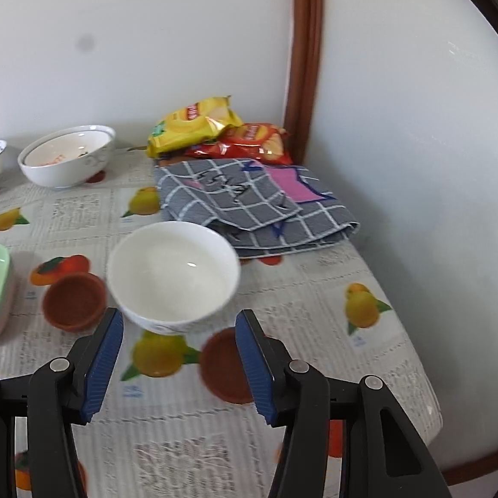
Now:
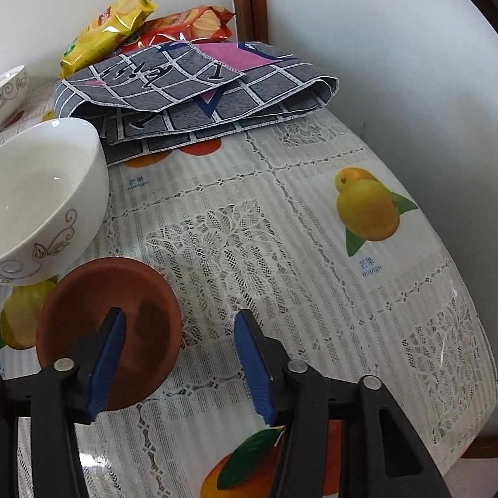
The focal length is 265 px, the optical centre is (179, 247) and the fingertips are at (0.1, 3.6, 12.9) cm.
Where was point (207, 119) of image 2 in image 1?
[276, 241]
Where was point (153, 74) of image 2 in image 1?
[238, 190]
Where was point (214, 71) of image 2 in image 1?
[281, 200]
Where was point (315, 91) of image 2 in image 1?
[343, 230]
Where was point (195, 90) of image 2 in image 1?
[271, 216]
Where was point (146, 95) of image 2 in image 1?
[237, 212]
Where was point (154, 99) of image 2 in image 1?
[243, 217]
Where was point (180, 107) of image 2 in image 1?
[261, 228]
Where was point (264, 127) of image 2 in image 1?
[308, 251]
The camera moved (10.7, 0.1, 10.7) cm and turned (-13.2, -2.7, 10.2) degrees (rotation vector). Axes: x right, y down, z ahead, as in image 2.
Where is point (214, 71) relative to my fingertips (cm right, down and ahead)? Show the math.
Match in image 1: (281, 200)
Lens distortion: large, but it has little effect on this depth
Without the rotation = (281, 200) rotated by (13.2, 2.7, -10.2) degrees = (288, 111)
Disparity in x = 288 - 214 = 74 px
Pixels from centre = 288 - 179 = 109 px
Depth = (focal length * move right - pixels from centre * move ahead) / disparity = (265 * 10.7 - 109 * 10.7) / 74 = (2835.5 - 1166.3) / 74 = 1669.2 / 74 = 22.6 cm
Right of the camera ~ 3.5 cm
Down from the camera ~ -18.0 cm
From the fingertips = (right, down, depth) - fingertips = (3.5, -18.0, 22.6) - (0.1, 3.6, 12.9) = (3.4, -21.6, 9.7) cm
Is that point where the fingertips would close? no
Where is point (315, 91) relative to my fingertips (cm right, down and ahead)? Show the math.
Match in image 1: (343, 230)
Lens distortion: too large to triangulate
Depth by eye ~ 18.6 cm
Right of the camera ~ 12.2 cm
Down from the camera ~ -14.1 cm
From the fingertips = (right, down, depth) - fingertips = (12.2, -14.1, 18.6) - (0.1, 3.6, 12.9) = (12.1, -17.7, 5.7) cm
Is that point where the fingertips would close? no
